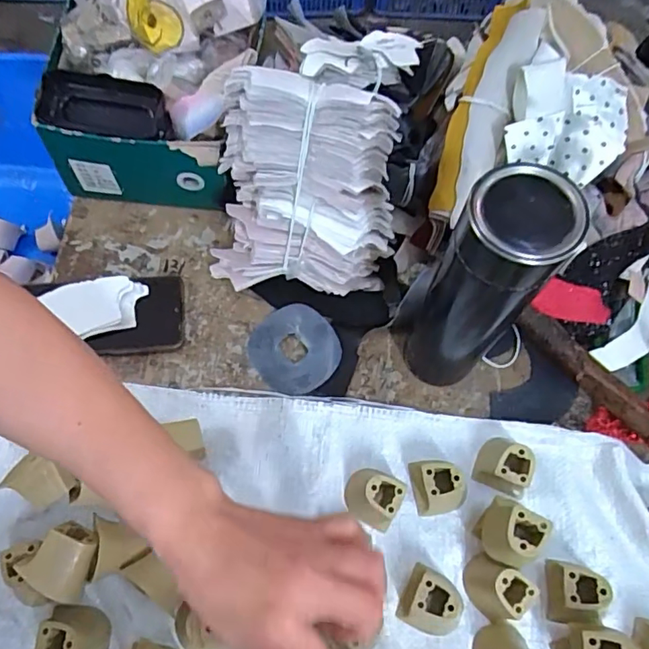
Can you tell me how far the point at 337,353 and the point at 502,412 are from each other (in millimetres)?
155

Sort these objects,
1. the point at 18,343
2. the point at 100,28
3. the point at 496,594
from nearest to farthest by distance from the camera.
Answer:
the point at 18,343
the point at 496,594
the point at 100,28

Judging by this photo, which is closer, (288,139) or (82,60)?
(288,139)

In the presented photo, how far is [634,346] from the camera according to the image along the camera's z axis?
1.613 feet

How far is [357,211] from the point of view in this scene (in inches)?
17.15

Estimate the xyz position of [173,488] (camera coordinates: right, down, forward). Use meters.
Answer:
(-0.083, 0.090, 0.283)

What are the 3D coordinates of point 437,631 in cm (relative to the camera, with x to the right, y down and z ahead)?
(8.6, 23.5, 39.7)

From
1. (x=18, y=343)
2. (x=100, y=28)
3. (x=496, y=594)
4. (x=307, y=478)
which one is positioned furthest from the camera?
(x=100, y=28)

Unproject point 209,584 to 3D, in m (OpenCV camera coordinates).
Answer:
(-0.062, 0.139, 0.273)

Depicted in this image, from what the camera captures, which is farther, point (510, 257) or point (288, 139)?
point (288, 139)

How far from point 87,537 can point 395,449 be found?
25.3 centimetres

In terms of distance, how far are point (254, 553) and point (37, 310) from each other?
0.584 feet

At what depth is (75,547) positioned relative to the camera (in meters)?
0.349

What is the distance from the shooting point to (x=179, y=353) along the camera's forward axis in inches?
19.04

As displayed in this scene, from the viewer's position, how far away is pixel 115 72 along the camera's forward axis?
48.0 centimetres

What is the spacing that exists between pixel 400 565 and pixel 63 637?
0.253m

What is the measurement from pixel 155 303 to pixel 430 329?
0.828 feet

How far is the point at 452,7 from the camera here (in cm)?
188.7

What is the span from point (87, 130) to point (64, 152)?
4.0 centimetres

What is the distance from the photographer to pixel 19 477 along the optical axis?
36.1cm

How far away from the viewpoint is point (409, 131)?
0.512 metres

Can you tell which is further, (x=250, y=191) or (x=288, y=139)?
(x=250, y=191)

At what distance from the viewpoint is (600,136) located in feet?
1.479
